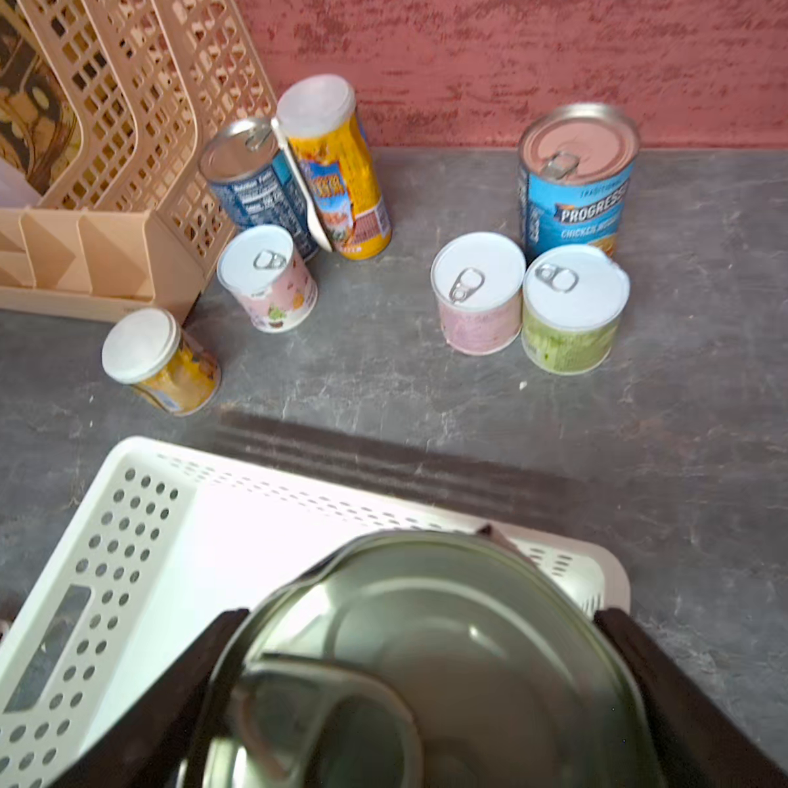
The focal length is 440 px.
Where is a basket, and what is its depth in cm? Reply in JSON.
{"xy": [191, 529], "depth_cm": 36.2}
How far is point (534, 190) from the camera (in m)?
0.334
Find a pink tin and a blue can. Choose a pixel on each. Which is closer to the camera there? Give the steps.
Pink tin: pixel (480, 264), depth ≈ 35.9 cm
Blue can: pixel (243, 165), depth ≈ 40.2 cm
Comparison: 35.9 < 40.2
Closer: pink tin
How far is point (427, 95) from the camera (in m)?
0.517
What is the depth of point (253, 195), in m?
0.404
